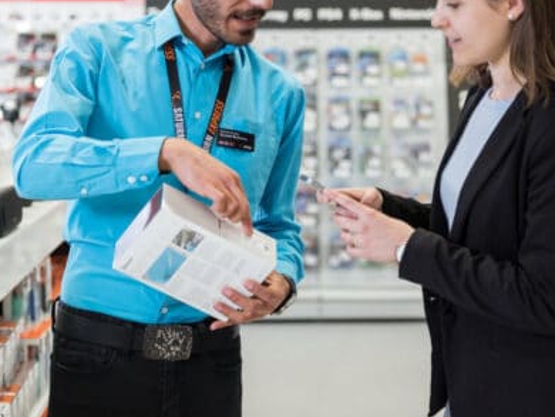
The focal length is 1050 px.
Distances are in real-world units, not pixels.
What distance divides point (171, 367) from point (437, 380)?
526 millimetres

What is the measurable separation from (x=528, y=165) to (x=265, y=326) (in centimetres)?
592

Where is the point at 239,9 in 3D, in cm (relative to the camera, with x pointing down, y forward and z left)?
(-39, 203, 7)

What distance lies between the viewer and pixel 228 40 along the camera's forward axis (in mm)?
2053

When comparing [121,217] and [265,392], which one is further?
[265,392]

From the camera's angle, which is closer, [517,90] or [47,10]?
[517,90]

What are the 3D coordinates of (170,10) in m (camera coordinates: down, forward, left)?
(-0.41, 2.14, 0.22)

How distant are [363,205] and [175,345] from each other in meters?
0.46

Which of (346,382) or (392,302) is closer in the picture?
(346,382)

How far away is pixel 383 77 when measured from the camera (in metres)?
8.11

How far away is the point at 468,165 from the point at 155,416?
793 mm

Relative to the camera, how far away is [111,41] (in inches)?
83.3

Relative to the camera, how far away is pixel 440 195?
7.02 feet

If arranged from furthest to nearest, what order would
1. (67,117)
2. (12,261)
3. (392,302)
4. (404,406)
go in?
(392,302) → (404,406) → (12,261) → (67,117)

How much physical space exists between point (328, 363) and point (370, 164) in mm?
1996

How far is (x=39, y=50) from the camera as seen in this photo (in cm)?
838

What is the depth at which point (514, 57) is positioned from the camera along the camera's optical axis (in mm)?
1889

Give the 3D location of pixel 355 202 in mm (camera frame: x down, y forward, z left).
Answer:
(-11, 2015, -148)

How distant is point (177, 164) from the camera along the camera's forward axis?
1795mm

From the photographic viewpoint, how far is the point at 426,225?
2.36 m

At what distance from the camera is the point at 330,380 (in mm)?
6252

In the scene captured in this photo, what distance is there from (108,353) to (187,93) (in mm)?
545

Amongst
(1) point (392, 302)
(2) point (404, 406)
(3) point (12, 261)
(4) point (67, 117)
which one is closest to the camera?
(4) point (67, 117)
